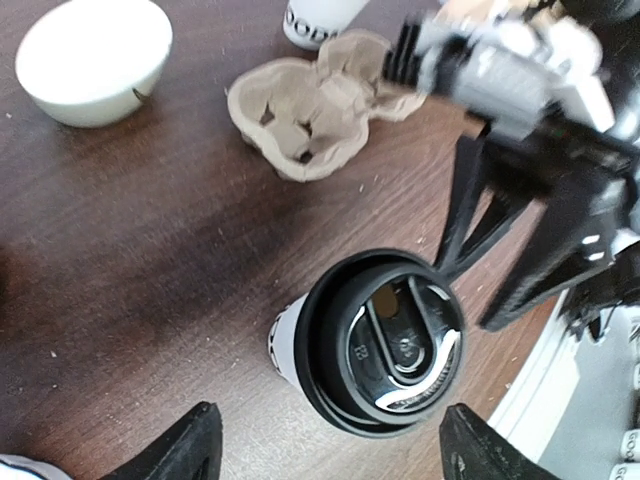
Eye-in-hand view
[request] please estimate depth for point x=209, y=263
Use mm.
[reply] 229 mm
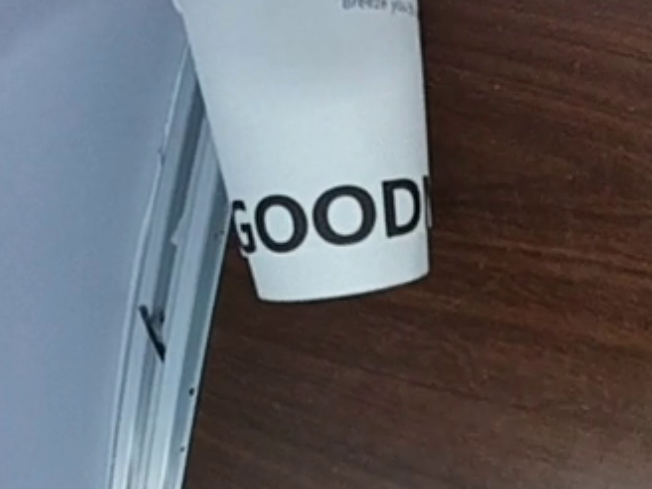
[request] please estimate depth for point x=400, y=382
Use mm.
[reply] 260 mm
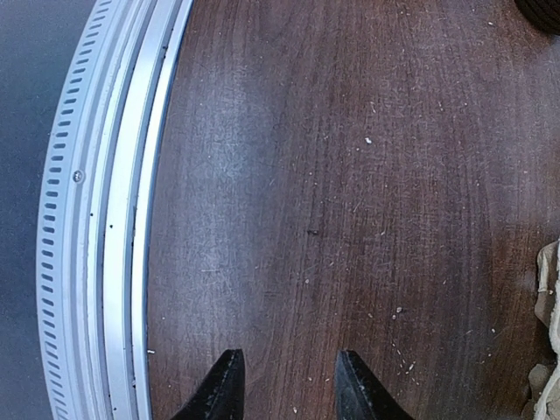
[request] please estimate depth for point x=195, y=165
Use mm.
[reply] 207 mm
